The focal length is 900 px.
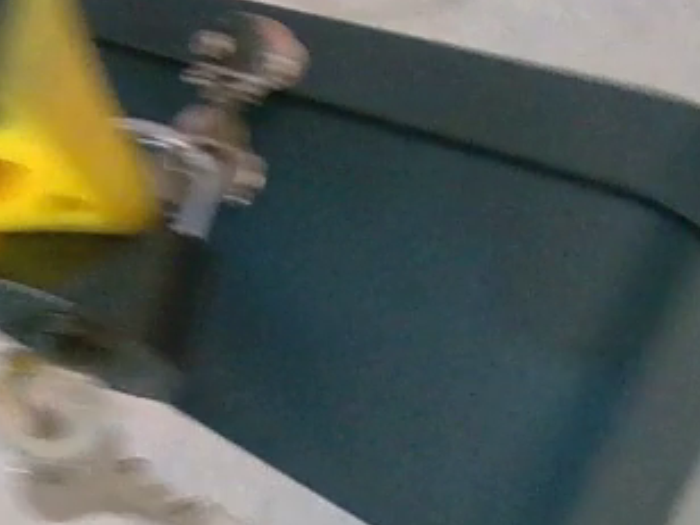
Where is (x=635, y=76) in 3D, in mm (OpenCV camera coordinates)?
(97, -63, 330)

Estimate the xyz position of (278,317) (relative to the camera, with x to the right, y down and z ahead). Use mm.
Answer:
(-12, 9, 147)

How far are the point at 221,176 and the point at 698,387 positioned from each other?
0.089 meters

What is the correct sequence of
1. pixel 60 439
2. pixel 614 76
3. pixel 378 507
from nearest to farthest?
pixel 60 439 < pixel 378 507 < pixel 614 76

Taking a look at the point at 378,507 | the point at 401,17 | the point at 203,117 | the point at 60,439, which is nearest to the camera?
the point at 60,439

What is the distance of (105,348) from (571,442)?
6.7 cm

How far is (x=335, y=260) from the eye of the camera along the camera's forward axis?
0.484 ft

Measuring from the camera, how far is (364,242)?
0.147m

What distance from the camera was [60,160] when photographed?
0.370 feet

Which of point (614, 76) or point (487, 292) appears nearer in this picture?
point (487, 292)

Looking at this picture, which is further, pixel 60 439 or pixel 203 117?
pixel 203 117

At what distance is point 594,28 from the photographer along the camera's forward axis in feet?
1.144

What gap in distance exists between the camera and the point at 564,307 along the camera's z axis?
0.133 meters

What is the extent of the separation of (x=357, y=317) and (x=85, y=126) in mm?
52

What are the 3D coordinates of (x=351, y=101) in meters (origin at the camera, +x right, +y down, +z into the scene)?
(0.000, -0.027, 0.154)

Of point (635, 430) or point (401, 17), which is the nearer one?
point (635, 430)

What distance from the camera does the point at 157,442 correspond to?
0.293 m

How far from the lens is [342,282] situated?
0.146 meters

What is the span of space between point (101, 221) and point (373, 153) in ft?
0.158

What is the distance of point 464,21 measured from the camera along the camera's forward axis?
370 mm

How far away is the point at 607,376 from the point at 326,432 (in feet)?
0.138

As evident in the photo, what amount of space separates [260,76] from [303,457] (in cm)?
6.6

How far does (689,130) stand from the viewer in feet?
0.440
